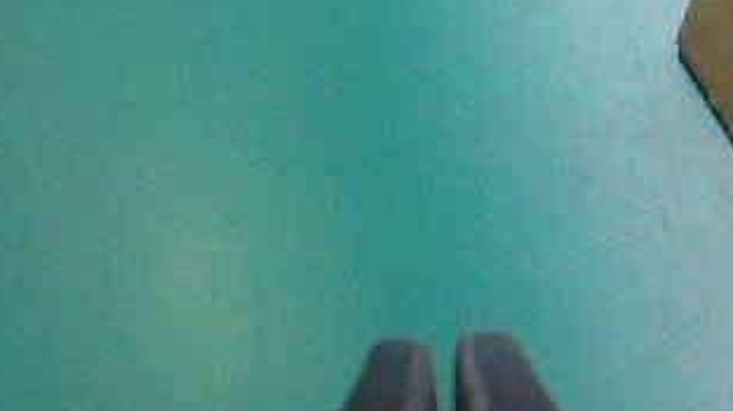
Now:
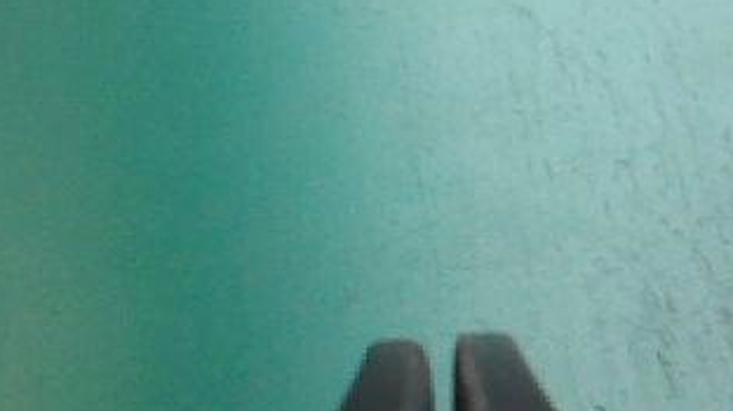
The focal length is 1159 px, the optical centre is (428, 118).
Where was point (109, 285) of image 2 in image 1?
[351, 189]
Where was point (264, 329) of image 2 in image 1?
[501, 217]
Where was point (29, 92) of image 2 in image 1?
[255, 21]
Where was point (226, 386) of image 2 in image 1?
[472, 271]
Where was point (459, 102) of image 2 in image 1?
out of view
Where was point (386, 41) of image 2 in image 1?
out of view
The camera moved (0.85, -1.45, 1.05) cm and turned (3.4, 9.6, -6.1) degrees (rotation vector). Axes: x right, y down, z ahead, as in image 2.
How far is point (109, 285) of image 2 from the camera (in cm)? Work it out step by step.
Match in image 1: (351, 189)
Lens distortion: small
Without the rotation = (351, 189) rotated by (-3.4, -9.6, 6.1) degrees = (140, 242)
Disparity in y = 242 - 285 = -43 px
Pixels from centre = 242 - 118 = 124 px
Depth = (focal length · move down - pixels from centre · move ahead) / disparity = (1159 · (-1.45) - 124 · 1.05) / (-43) = (-1680.55 - 130.2) / (-43) = -1810.75 / (-43) = 42.1 cm
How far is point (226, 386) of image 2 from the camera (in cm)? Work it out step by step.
Match in image 1: (472, 271)
Lens distortion: small
Without the rotation = (472, 271) rotated by (-3.4, -9.6, 6.1) degrees = (256, 337)
Disparity in y = 337 - 386 = -49 px
Pixels from centre = 337 - 118 = 219 px
Depth = (focal length · move down - pixels from centre · move ahead) / disparity = (1159 · (-1.45) - 219 · 1.05) / (-49) = (-1680.55 - 229.95) / (-49) = -1910.5 / (-49) = 39.0 cm
